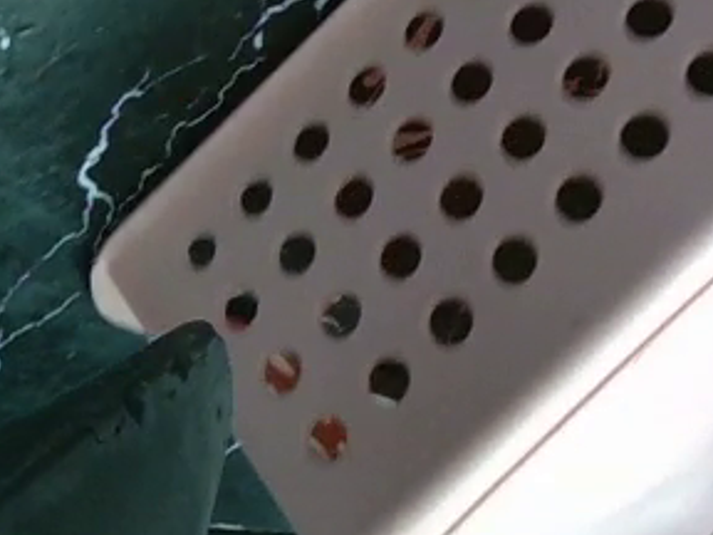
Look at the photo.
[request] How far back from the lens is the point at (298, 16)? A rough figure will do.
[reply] About 20 centimeters
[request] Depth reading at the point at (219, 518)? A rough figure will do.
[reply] About 33 centimeters
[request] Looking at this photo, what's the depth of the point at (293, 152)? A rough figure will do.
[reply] About 19 centimeters
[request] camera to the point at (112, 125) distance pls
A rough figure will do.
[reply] About 20 centimeters
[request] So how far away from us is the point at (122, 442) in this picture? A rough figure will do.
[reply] About 11 centimeters
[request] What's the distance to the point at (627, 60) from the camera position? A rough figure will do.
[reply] About 16 centimeters
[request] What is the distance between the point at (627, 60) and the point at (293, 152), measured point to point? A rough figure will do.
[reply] About 6 centimeters
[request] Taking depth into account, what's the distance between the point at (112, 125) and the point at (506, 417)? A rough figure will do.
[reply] About 9 centimeters
